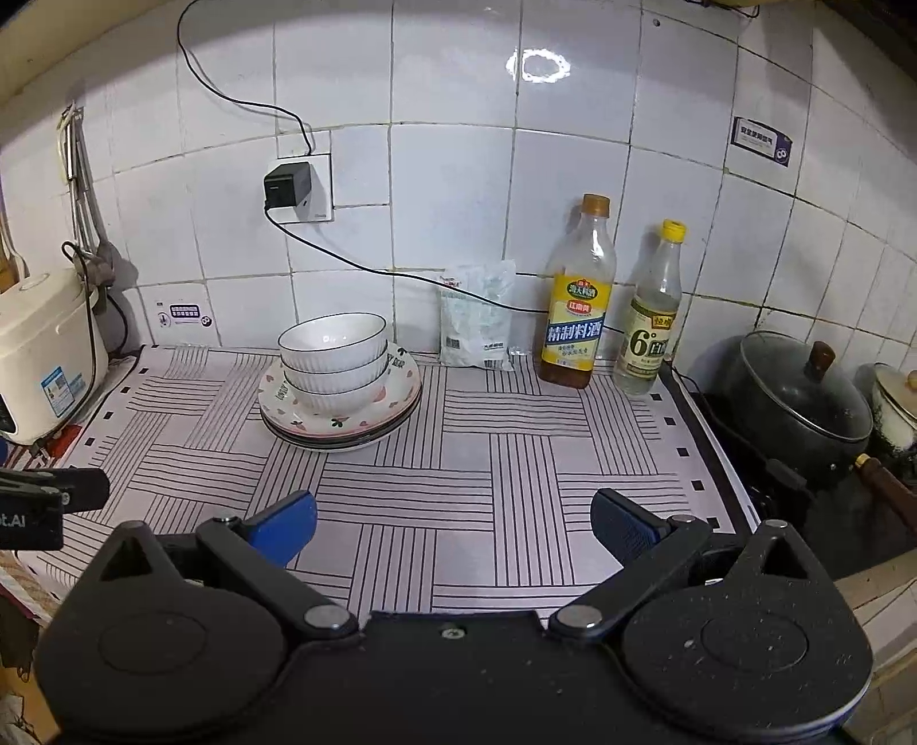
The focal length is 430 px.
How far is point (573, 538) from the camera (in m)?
0.397
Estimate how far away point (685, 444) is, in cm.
50.6
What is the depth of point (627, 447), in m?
0.500
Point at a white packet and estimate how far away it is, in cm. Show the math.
Position in the image: (477, 321)
Endpoints: (476, 366), (478, 266)
Span in the image = √((478 − 476)² + (366 − 266)²) = 100 px
Real span ≈ 13.7 cm
Depth = focal length × real span / span in the image = 430 × 13.7 / 100 = 58.9 cm
